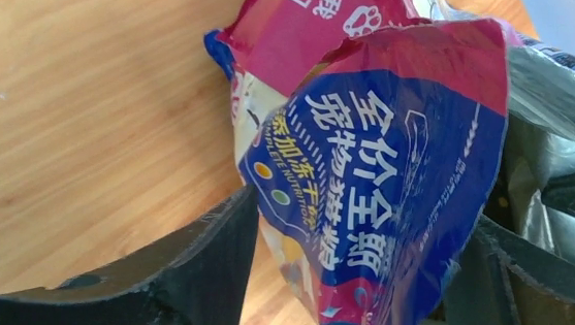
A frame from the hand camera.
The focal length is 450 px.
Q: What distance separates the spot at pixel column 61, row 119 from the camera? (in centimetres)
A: 31.8 cm
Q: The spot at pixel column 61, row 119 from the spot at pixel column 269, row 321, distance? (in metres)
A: 0.216 m
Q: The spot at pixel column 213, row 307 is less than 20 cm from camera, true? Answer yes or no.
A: yes
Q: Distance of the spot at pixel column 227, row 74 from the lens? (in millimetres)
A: 371 mm
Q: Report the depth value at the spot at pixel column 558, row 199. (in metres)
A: 0.195 m
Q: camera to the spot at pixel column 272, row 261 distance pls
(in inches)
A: 14.9 in
